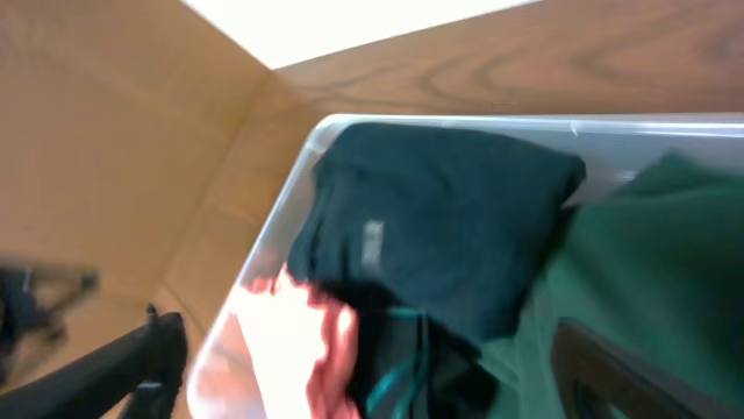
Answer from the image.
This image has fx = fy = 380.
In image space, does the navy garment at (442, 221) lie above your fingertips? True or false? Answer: true
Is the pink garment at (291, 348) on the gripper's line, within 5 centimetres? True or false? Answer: false
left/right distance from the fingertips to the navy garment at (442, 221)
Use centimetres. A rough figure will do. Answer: right by 4
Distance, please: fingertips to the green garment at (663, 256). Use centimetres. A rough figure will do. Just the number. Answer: 13
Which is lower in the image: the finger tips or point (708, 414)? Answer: point (708, 414)
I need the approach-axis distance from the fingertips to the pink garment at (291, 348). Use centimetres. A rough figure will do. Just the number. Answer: 12
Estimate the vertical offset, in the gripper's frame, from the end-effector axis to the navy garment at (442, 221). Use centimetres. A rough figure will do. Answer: down by 2
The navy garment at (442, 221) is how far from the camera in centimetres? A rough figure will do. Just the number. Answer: 21
